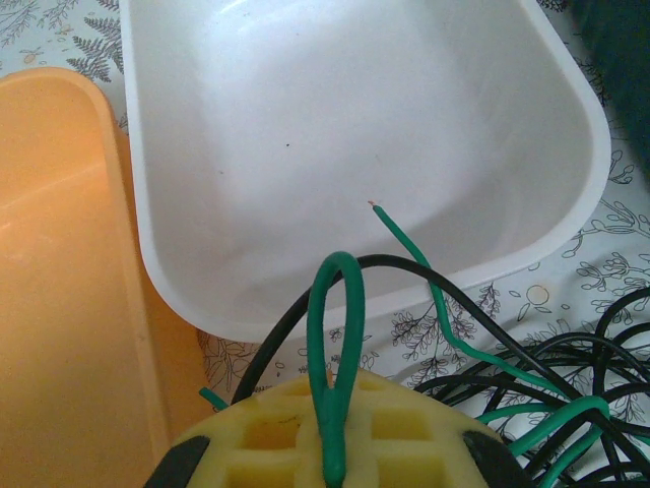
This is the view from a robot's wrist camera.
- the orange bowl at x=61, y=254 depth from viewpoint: 8.7in.
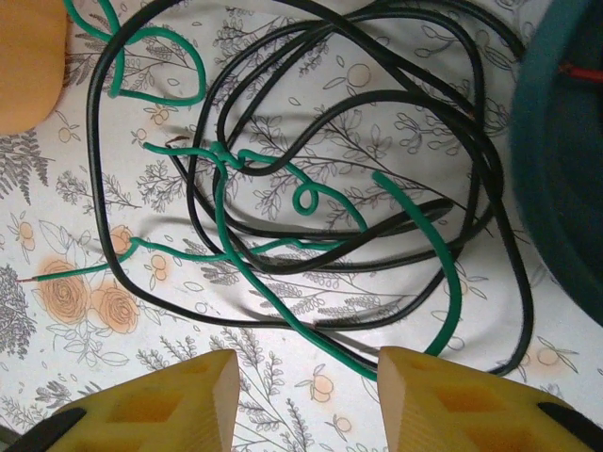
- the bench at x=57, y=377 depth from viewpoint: 8.9in.
